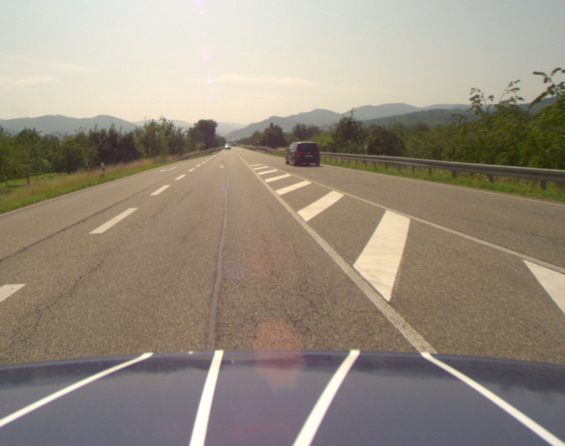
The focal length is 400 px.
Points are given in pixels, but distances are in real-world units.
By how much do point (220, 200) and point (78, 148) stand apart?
2233 inches

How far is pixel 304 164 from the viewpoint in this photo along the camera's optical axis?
82.7 ft

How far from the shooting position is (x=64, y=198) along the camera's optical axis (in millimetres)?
14013

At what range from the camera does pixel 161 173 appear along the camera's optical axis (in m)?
24.7

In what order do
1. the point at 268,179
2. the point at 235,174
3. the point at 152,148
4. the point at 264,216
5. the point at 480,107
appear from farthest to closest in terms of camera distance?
the point at 152,148 > the point at 480,107 > the point at 235,174 > the point at 268,179 > the point at 264,216

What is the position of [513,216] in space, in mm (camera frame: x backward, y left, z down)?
(-9573, -4792, -220)

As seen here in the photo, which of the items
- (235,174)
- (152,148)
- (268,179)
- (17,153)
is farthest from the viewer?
(152,148)

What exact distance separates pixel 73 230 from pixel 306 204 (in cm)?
599

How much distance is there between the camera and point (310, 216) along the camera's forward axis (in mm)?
9472

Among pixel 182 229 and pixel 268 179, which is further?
pixel 268 179

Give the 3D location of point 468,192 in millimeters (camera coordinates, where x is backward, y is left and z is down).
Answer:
(-13433, -5560, -1024)

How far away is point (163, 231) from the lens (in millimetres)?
8021

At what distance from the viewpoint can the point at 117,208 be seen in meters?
11.0

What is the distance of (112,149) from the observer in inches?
2839

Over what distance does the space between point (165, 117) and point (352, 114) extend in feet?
84.7

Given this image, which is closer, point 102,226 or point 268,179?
point 102,226

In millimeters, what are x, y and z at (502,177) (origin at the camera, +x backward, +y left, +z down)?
(-13147, -6400, -1457)

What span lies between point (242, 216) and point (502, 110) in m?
23.1

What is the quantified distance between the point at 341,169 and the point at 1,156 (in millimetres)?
29740

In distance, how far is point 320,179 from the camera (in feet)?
59.8

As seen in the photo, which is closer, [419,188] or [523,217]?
[523,217]

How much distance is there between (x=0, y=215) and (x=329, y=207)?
30.2 ft

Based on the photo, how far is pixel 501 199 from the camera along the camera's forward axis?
1208 centimetres
